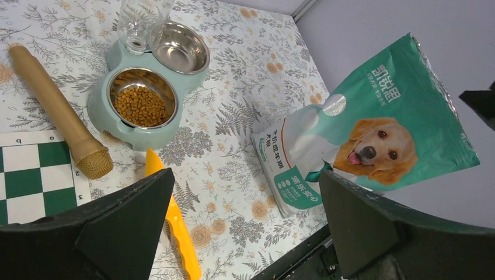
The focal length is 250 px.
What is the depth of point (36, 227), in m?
0.060
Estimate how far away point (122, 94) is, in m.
0.445
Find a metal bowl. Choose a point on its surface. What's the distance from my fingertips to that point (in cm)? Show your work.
Where the fingertips would meet: pixel (245, 174), depth ≈ 14.9 cm
Metal bowl: pixel (131, 77), depth ≈ 44.9 cm
Forward = object depth − fingertip depth = 44.9 − 14.9 = 30.0 cm
Right of the fingertips ≈ -20.9 cm
Down from the fingertips ≈ -13.7 cm
Total distance = √(forward² + right² + down²) = √(30.0² + (-20.9)² + (-13.7)²) = 39.0 cm
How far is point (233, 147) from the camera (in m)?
0.571
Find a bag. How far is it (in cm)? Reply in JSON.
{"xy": [382, 135], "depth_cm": 40.0}
